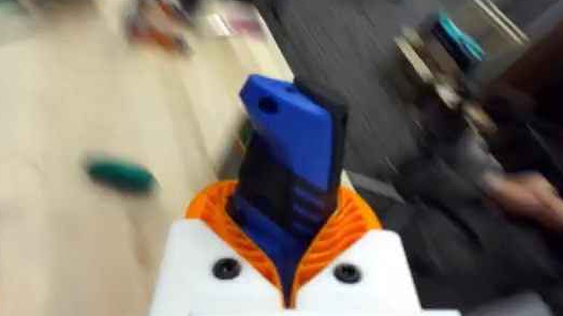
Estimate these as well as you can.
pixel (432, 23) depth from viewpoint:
3.32 metres
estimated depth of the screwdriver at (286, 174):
0.16 metres
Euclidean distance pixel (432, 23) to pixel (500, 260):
2.00 metres
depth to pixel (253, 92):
0.16 metres
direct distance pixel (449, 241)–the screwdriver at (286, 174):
2.34 metres
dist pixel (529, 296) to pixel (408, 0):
3.54 metres
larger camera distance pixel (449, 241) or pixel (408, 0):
Pixel (408, 0)
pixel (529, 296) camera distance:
2.30 metres
